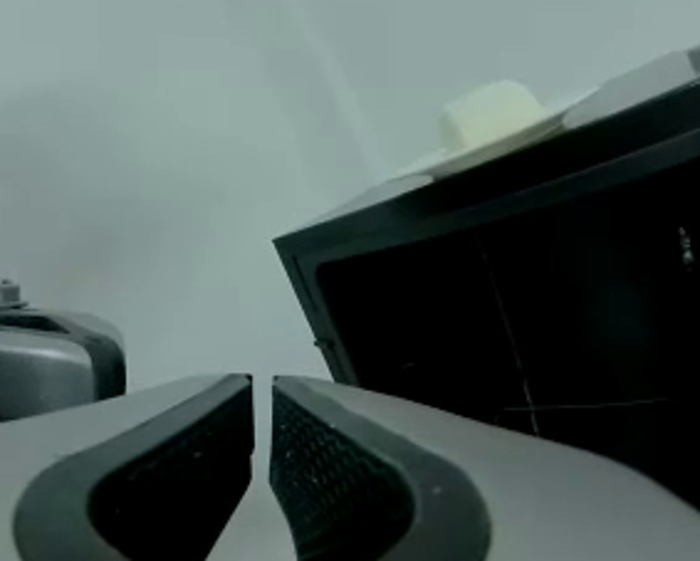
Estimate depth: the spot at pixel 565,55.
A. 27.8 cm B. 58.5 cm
B.
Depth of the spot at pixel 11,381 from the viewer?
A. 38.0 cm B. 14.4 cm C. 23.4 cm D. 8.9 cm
D.
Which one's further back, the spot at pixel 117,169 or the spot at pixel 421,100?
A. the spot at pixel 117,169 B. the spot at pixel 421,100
B.
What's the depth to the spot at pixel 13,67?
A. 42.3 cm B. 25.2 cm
A.
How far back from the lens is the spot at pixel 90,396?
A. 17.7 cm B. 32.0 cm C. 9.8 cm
C.
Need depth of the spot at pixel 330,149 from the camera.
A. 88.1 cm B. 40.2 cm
A.
